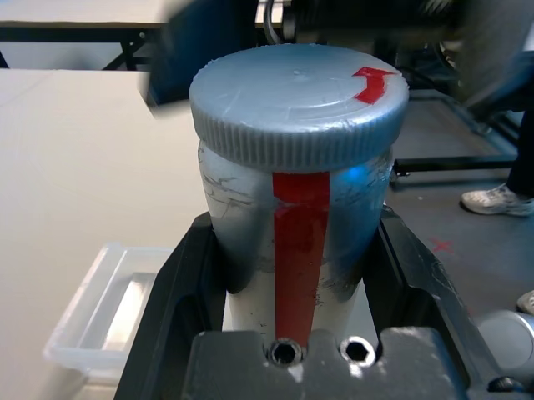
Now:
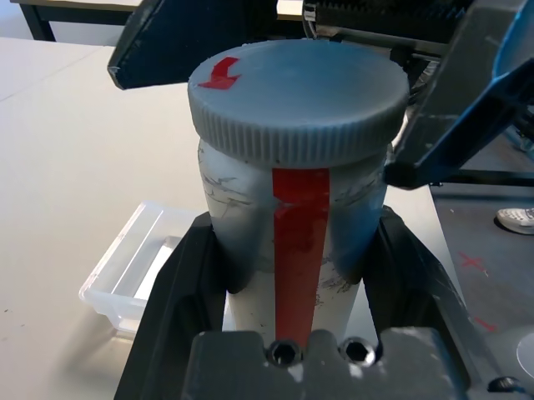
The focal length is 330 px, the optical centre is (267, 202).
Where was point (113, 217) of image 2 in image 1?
[78, 258]
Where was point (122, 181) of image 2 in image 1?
[84, 218]
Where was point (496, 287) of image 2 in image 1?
[466, 269]
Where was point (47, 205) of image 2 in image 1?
[8, 253]
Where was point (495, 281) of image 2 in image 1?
[464, 262]
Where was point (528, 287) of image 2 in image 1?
[494, 264]
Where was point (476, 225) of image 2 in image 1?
[444, 210]
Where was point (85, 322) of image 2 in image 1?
[55, 373]
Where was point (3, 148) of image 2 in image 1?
out of view
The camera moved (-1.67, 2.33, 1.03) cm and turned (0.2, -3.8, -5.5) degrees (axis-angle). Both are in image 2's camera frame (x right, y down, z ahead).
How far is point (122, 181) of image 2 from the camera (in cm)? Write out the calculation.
Same point in image 1: (84, 218)
Lens distortion: small
Without the rotation = (84, 218) rotated by (-0.2, 3.8, 5.5) degrees = (111, 203)
Disparity in y = 203 - 181 = 22 px
Pixels from centre = 203 - 202 = 1 px
Depth = (focal length * move down - pixels from centre * move ahead) / disparity = (330 * 2.33 - 1 * 1.03) / 22 = (768.9 - 1.03) / 22 = 767.87 / 22 = 34.9 cm
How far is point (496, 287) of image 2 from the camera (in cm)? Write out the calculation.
Same point in image 1: (466, 269)
Lens distortion: small
Without the rotation = (466, 269) rotated by (-0.2, 3.8, 5.5) degrees = (489, 294)
Disparity in x = 489 - 496 = -7 px, too small to triangulate
Estimated depth: about 110.6 cm
